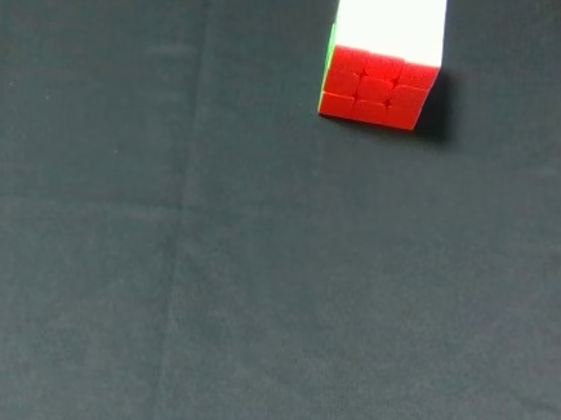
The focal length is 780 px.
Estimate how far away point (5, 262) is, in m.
0.39
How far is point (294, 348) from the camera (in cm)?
37.4
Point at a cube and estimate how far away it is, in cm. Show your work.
Location: (384, 54)
Endpoints: (329, 42), (442, 62)
Size in pixels = √((442 − 329)² + (62 − 42)²) = 115 px
True size ≈ 5.8 cm
Depth = focal length × true size / size in pixels = 780 × 5.8 / 115 = 39.3 cm
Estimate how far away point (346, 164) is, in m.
0.43
